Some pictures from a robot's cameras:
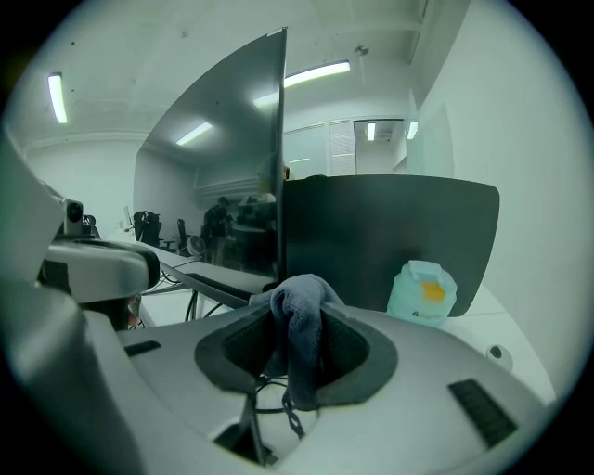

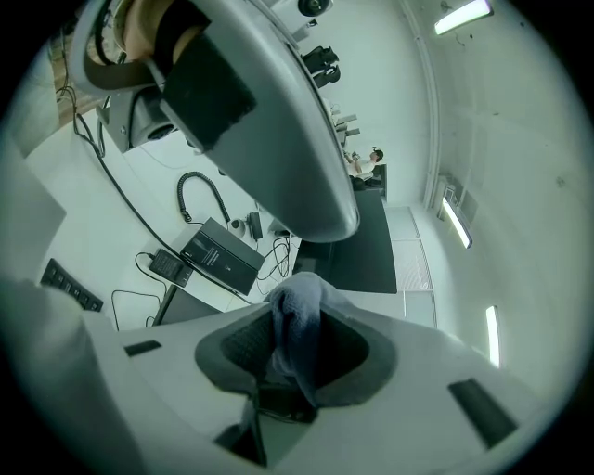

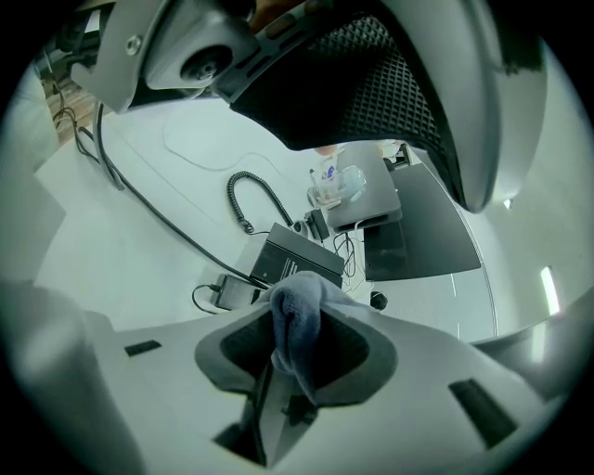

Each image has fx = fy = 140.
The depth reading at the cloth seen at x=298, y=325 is 7.7cm.
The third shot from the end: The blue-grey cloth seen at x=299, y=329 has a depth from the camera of 7.7cm.
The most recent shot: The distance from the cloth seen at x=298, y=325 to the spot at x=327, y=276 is 22.1cm.
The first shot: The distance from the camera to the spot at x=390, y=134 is 208.3cm.
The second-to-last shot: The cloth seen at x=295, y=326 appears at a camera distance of 8.0cm.
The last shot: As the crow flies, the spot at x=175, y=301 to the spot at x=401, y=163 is 447.3cm.
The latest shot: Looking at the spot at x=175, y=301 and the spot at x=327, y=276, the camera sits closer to the spot at x=175, y=301.
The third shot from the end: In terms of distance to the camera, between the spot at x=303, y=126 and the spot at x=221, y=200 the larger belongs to the spot at x=303, y=126.
